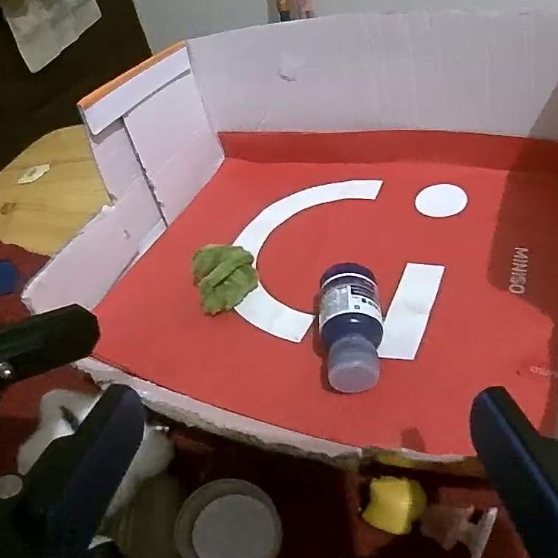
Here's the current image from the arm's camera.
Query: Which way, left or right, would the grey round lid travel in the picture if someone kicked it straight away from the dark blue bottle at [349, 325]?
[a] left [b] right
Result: [a]
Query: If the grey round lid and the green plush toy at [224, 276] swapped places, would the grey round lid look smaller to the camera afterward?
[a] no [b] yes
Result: [b]
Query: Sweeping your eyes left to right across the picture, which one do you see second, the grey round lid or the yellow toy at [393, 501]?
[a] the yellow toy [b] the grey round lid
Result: [a]
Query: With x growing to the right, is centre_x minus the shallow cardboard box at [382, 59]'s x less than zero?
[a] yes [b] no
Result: [a]
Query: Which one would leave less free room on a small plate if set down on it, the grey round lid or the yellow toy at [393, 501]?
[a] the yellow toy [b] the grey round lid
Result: [b]
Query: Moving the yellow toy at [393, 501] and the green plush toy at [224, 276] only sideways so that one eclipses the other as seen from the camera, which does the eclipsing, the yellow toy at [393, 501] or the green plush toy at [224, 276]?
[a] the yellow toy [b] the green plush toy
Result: [a]
